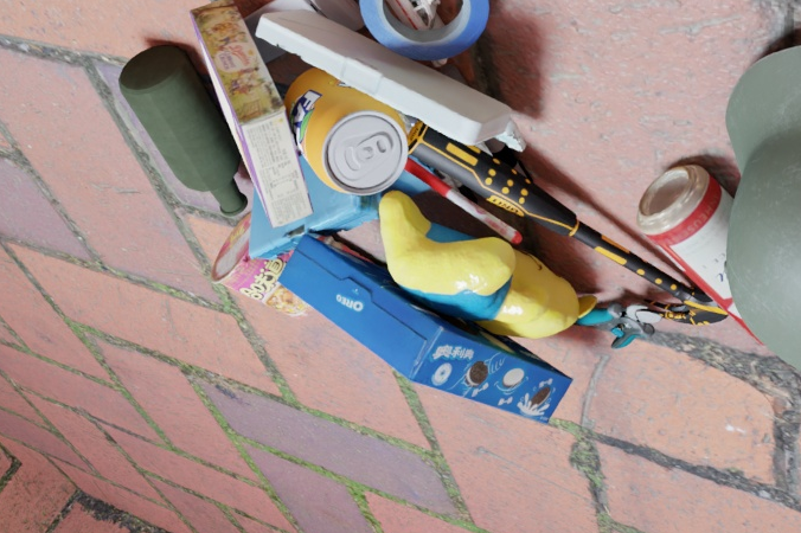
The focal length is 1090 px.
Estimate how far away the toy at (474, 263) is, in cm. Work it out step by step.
Endpoints: (377, 207), (594, 307)
Real size ~ 21.5 cm
Apparent size = sqrt((594 - 377)**2 + (307 - 207)**2) = 239 px
Distance = focal length * real size / apparent size = 1090 * 21.5 / 239 = 98.1 cm
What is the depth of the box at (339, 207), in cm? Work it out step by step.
Endpoints: (248, 252), (429, 189)
Real size ~ 18.8 cm
Apparent size = sqrt((429 - 248)**2 + (252 - 189)**2) = 192 px
Distance = focal length * real size / apparent size = 1090 * 18.8 / 192 = 106.7 cm
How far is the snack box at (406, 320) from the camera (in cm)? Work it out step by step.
Endpoints: (288, 261), (553, 413)
Real size ~ 29.0 cm
Apparent size = sqrt((553 - 288)**2 + (413 - 261)**2) = 305 px
Distance = focal length * real size / apparent size = 1090 * 29.0 / 305 = 103.6 cm
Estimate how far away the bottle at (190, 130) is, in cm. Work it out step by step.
Endpoints: (141, 52), (242, 212)
Real size ~ 19.1 cm
Apparent size = sqrt((242 - 141)**2 + (212 - 52)**2) = 189 px
Distance = focal length * real size / apparent size = 1090 * 19.1 / 189 = 110.2 cm
